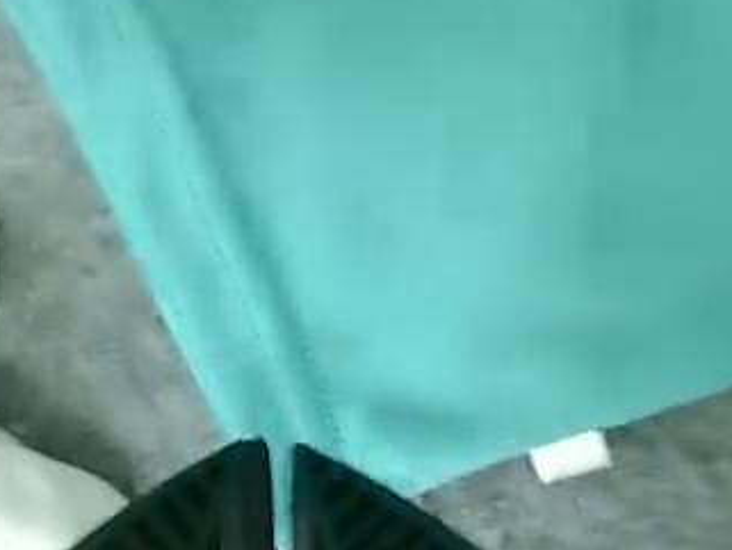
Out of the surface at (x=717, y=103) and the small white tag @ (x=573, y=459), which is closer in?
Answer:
surface at (x=717, y=103)
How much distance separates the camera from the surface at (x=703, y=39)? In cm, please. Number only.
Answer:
16
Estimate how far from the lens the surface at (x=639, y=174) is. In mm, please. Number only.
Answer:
169
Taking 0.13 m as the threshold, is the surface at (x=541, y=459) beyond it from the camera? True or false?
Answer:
True
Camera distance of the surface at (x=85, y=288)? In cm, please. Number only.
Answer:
18
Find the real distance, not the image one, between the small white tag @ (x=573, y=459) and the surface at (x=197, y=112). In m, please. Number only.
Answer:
0.09
